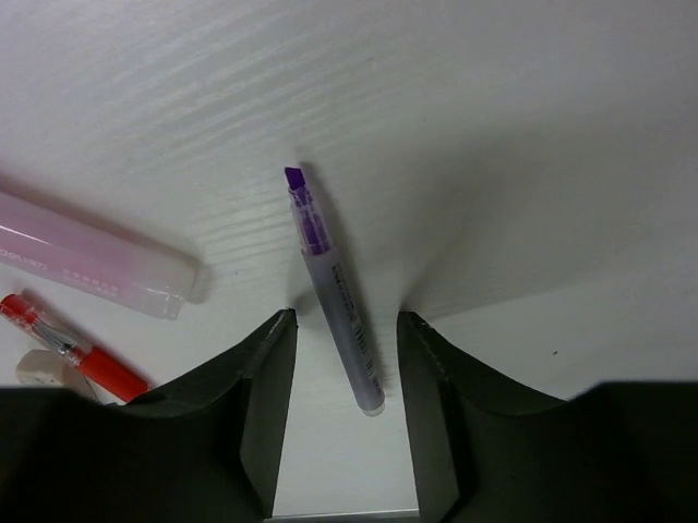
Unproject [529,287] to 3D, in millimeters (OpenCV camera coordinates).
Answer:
(58, 9, 134)

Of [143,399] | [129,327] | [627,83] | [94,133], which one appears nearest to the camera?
[143,399]

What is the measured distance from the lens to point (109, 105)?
11.3cm

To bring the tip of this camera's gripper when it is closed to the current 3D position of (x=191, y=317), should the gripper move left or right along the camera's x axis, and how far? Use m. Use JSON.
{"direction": "left", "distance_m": 0.057}

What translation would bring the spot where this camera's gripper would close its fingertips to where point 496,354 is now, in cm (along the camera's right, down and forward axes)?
(5.4, 1.3, 0.4)

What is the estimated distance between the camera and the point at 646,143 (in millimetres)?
104

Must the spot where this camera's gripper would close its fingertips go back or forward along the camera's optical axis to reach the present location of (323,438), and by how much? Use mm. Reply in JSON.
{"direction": "forward", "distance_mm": 51}

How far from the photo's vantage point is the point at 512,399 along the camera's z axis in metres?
0.071

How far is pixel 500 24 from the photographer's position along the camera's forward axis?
0.304ft

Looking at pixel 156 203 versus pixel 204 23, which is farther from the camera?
pixel 156 203

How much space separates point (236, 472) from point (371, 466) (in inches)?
5.93

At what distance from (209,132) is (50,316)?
0.109 m

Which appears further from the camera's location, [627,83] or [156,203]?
[156,203]

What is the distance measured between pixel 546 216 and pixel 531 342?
51 millimetres

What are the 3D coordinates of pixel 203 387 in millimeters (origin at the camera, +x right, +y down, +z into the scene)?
(-27, 24, 81)

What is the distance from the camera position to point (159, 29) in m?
0.101

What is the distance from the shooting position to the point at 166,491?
5.6 cm

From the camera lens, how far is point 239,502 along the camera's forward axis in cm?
8.0

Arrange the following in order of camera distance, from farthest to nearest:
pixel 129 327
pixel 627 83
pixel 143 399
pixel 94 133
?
1. pixel 129 327
2. pixel 94 133
3. pixel 627 83
4. pixel 143 399

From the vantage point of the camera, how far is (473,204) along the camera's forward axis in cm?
11.9

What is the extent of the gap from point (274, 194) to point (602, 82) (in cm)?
8.6

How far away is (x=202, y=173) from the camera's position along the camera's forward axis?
122 mm

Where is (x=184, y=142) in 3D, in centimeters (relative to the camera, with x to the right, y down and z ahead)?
(-4.4, -3.2, 11.7)

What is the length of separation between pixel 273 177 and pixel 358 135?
27 millimetres

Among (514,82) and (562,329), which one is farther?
(562,329)

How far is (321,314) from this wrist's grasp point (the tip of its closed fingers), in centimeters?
0.9
